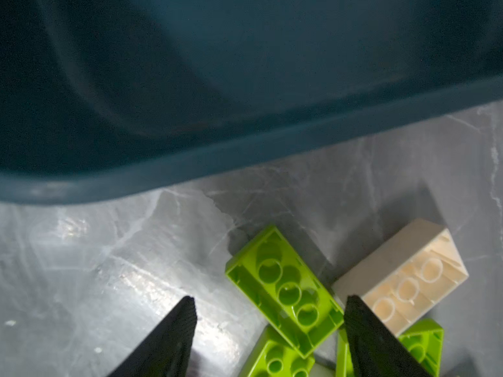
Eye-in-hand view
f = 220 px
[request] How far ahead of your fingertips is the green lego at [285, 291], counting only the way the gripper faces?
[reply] 1.7cm
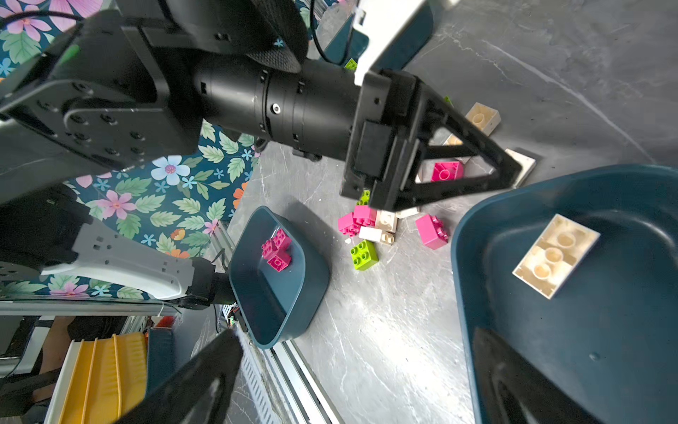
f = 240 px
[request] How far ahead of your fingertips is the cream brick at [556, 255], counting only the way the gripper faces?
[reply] 10.0cm
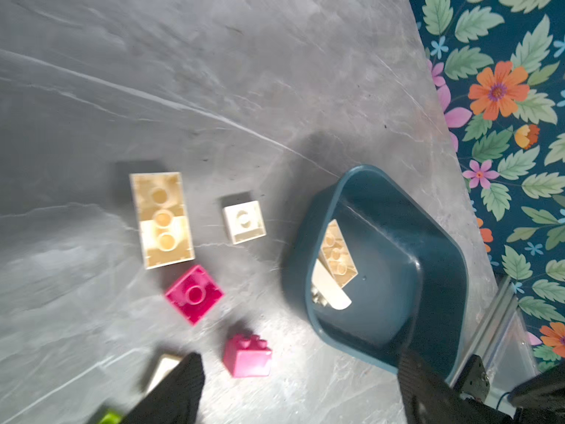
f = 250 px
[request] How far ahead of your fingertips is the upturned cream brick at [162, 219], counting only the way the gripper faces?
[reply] 10.6cm
